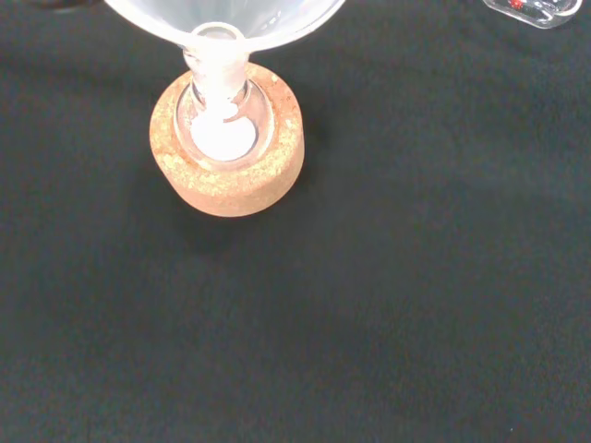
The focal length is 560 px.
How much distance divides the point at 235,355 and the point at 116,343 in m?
0.06

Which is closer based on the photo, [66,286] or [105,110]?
[66,286]

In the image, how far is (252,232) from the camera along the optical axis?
301 millimetres

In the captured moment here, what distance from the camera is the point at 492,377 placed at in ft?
0.89

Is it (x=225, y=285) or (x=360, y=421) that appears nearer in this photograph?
(x=360, y=421)

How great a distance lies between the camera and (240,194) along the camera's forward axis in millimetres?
281

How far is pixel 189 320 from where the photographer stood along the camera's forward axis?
28.7 cm

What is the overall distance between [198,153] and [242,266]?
63 millimetres

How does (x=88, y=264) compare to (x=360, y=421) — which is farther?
(x=88, y=264)

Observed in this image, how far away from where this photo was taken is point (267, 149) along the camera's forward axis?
0.28 metres

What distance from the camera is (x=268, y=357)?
280 mm

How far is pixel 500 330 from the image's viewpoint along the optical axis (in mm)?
279

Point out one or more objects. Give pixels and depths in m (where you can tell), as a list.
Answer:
- flask [222,129]: 0.276 m
- funnel [222,19]

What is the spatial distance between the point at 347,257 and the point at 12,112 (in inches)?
8.35

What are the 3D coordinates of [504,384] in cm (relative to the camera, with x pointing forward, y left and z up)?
(27.1, -9.8, -7.7)

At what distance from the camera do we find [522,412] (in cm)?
26.7

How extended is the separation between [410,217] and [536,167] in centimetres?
7.5

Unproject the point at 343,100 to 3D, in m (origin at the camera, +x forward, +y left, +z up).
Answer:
(0.326, -0.026, 0.071)
